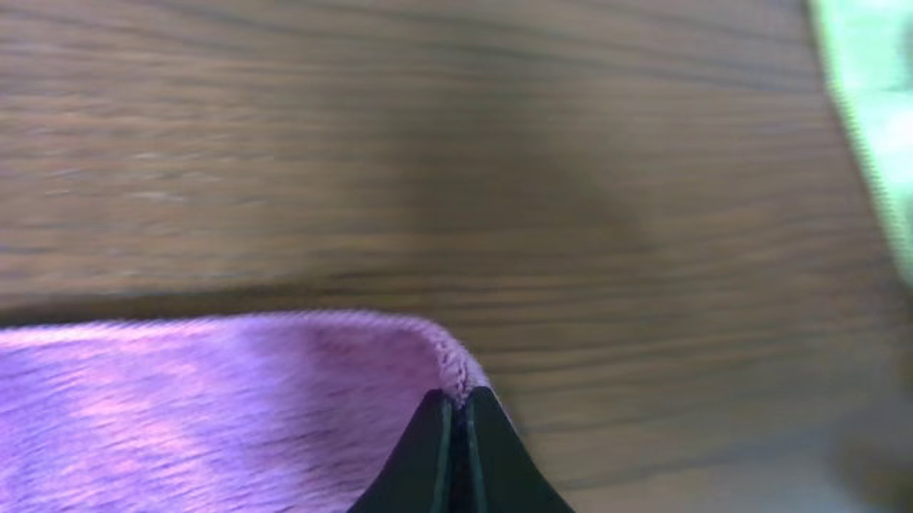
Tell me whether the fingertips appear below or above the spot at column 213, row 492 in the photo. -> The fingertips appear above the spot at column 213, row 492 in the photo.
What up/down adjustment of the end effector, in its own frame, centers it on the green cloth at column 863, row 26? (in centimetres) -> In the end effector's frame, the vertical correction needed to align with the green cloth at column 863, row 26 is 7.9 cm up.
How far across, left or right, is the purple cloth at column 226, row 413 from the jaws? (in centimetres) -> Relative to the jaws, the side-to-side position of the purple cloth at column 226, row 413 is 5.9 cm to the left.
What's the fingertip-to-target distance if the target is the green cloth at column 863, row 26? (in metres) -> The distance separating the green cloth at column 863, row 26 from the fingertips is 0.283 m.
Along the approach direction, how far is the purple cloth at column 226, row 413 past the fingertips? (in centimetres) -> Along the gripper's pointing direction, the purple cloth at column 226, row 413 lies ahead of the fingertips by 1.9 cm.
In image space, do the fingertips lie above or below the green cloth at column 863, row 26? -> In the shot, the fingertips are below the green cloth at column 863, row 26.
